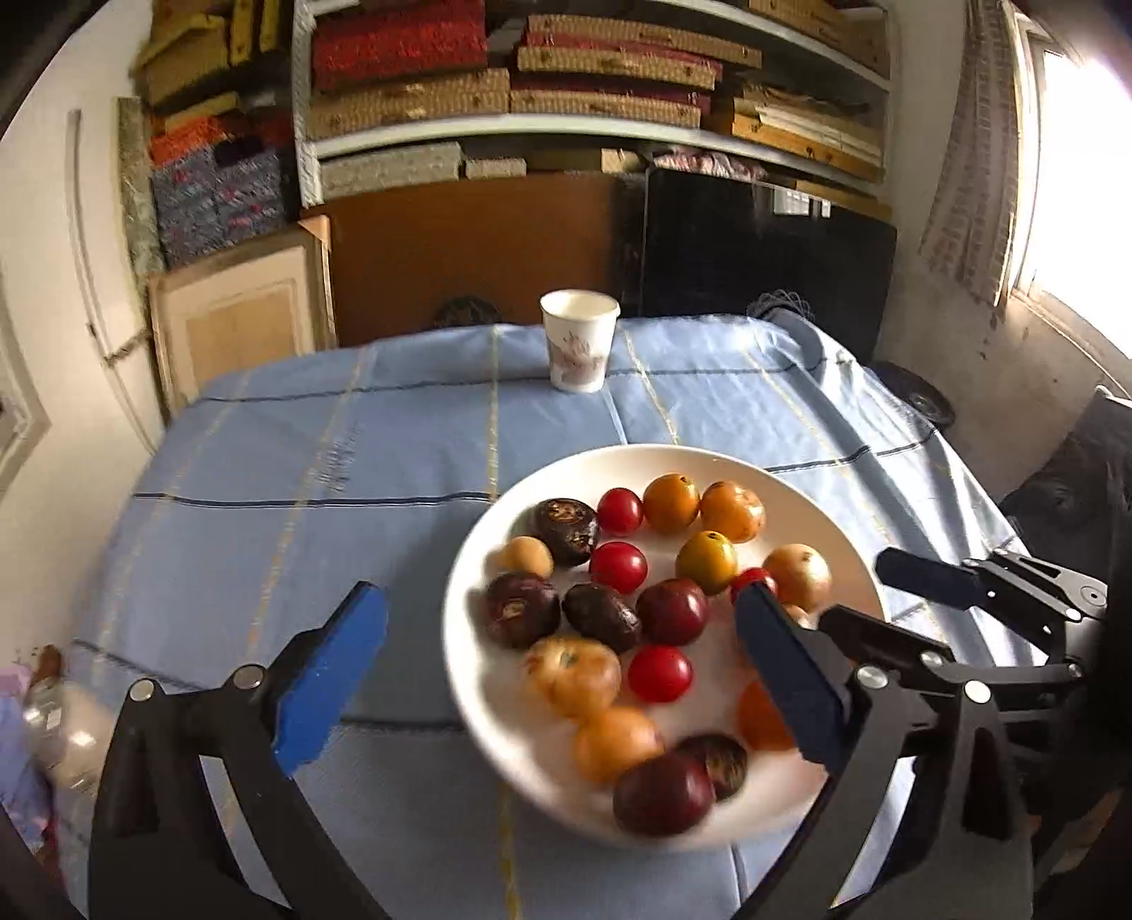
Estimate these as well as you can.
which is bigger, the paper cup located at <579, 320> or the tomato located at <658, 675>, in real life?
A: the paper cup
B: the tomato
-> A: the paper cup
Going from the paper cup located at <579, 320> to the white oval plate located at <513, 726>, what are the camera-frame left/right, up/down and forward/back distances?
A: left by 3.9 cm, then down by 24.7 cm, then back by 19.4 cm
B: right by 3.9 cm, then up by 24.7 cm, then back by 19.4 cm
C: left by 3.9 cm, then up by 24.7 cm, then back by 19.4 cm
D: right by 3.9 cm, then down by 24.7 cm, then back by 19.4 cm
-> A: left by 3.9 cm, then down by 24.7 cm, then back by 19.4 cm
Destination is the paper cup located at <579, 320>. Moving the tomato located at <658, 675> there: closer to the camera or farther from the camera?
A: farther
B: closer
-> A: farther
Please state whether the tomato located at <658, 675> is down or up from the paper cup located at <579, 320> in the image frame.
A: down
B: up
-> A: down
